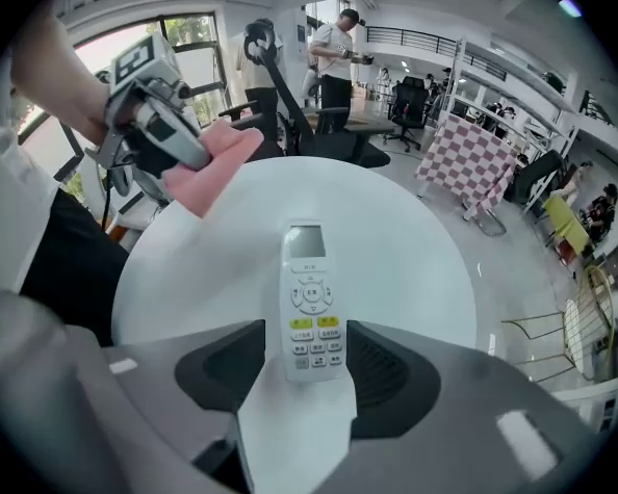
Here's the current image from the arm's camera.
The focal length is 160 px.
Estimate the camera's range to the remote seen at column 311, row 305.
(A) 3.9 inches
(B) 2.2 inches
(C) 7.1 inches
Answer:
(A) 3.9 inches
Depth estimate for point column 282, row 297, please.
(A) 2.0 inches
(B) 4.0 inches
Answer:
(B) 4.0 inches
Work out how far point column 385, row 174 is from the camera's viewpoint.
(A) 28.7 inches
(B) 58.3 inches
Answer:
(B) 58.3 inches
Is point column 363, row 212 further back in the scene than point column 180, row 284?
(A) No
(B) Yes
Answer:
(B) Yes
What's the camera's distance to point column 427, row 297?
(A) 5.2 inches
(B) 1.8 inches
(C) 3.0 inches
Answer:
(A) 5.2 inches
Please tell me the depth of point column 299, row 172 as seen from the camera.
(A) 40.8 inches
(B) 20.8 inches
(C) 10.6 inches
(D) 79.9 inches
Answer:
(C) 10.6 inches
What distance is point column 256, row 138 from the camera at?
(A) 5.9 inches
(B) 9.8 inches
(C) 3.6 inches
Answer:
(A) 5.9 inches
